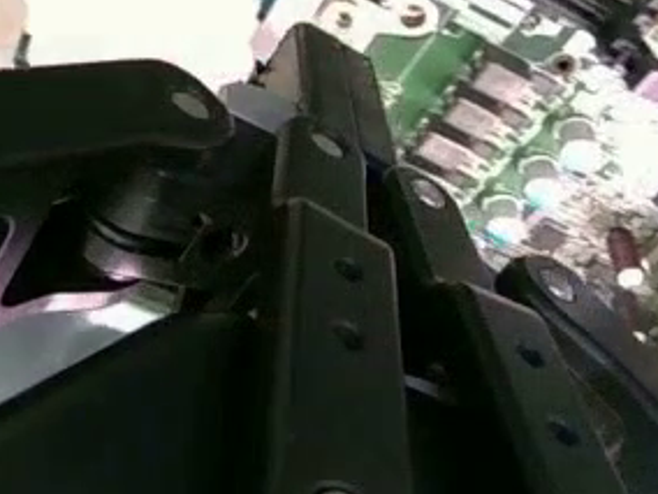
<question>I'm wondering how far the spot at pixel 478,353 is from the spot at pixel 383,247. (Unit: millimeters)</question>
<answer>16mm</answer>
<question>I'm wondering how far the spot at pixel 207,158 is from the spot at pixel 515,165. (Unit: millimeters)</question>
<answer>115mm</answer>
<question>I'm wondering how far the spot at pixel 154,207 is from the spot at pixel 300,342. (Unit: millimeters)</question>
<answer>37mm</answer>
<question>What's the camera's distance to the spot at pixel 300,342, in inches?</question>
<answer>3.1in</answer>
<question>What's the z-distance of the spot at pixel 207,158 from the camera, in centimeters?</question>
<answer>10.8cm</answer>
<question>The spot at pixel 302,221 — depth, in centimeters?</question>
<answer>9.6cm</answer>
